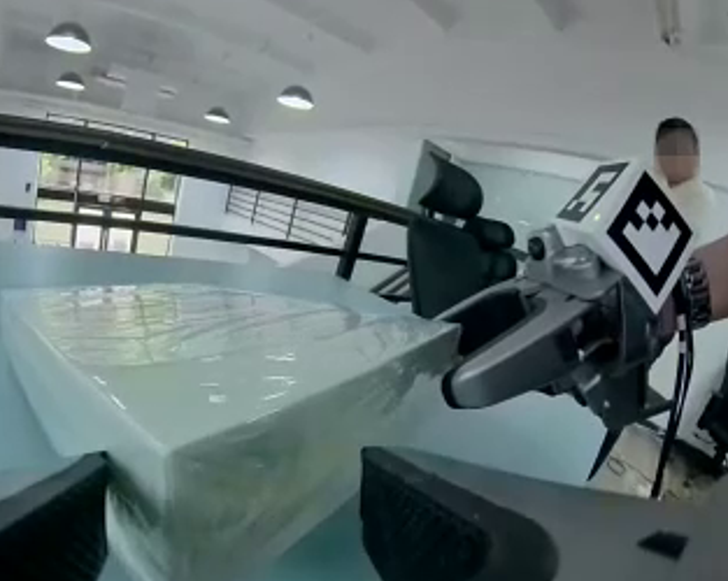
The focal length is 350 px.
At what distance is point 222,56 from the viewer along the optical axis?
5530 millimetres

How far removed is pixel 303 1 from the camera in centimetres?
404.9

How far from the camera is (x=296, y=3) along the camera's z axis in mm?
4089

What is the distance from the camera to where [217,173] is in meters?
0.942

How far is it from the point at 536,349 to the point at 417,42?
246.58 inches

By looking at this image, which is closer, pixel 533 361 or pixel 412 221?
pixel 533 361

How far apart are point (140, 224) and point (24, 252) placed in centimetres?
42.2

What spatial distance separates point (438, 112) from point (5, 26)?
23.455ft

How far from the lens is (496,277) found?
6.697ft

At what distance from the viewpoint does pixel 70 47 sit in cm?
244.8

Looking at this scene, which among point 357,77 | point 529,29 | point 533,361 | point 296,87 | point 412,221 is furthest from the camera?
point 357,77

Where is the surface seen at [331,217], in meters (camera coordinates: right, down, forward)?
(-0.566, -1.358, 6.493)

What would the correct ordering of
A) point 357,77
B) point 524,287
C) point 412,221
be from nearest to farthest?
point 524,287 → point 412,221 → point 357,77

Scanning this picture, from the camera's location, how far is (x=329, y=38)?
4973 millimetres

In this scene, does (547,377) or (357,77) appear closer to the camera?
(547,377)

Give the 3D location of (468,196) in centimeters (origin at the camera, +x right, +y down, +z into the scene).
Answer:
(36.3, -31.4, 122.5)

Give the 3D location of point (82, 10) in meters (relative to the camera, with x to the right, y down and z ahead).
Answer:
(-3.974, -4.571, 3.380)

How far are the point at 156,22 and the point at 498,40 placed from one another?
17.095ft

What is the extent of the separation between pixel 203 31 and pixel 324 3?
78.68 inches

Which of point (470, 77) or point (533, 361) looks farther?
point (470, 77)

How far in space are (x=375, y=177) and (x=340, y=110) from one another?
4.724ft

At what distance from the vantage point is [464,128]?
15.636ft

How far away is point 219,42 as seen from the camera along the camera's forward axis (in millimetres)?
5135
